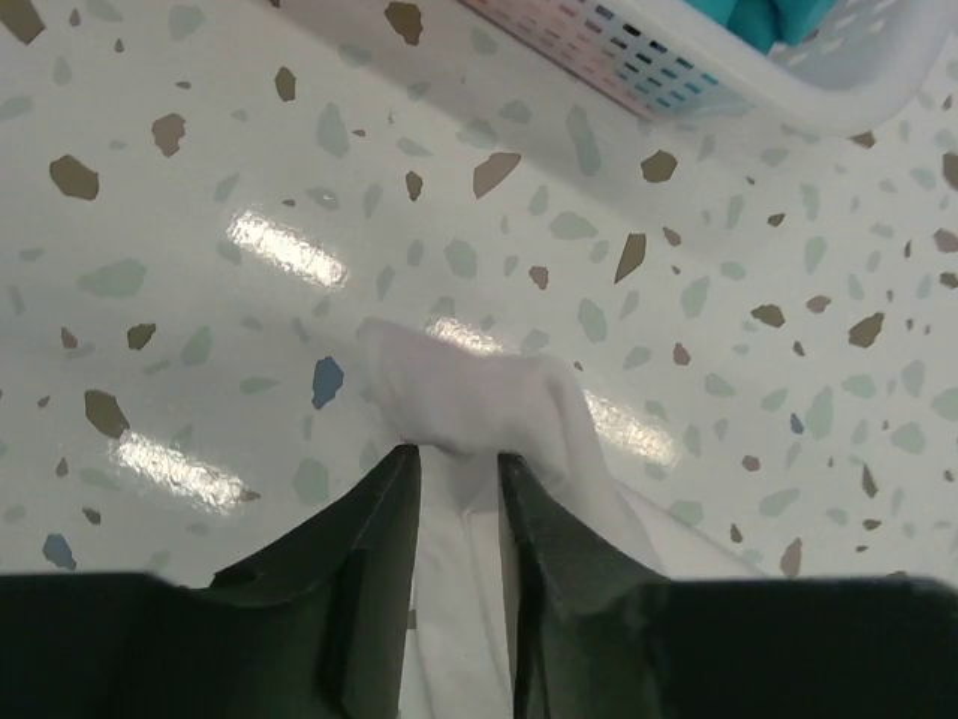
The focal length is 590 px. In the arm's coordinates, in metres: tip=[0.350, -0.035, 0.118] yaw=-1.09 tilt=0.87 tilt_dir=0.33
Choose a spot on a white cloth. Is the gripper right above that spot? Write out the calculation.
White cloth: at (467, 405)
Spot straight below the gripper: (424, 427)
Offset right in the picture ≈ 0.018 m
Offset up in the picture ≈ 0.009 m
Picture right, in the arm's axes = (cos(yaw), sin(yaw)) = (cos(-1.09), sin(-1.09)) = (0.462, -0.887)
Picture up, in the arm's axes = (-sin(yaw), cos(yaw)) = (0.887, 0.462)
Move = offset right · picture right + offset up · picture up = 0.018 · (0.462, -0.887) + 0.009 · (0.887, 0.462) = (0.016, -0.012) m
Goal = tip + move = (0.350, -0.035) + (0.016, -0.012) = (0.366, -0.047) m
Distance to move = √(0.016² + (-0.012)²) = 0.02000 m
Lined up (within 0.02 m)? 0.02000 ≥ 0.02, so no
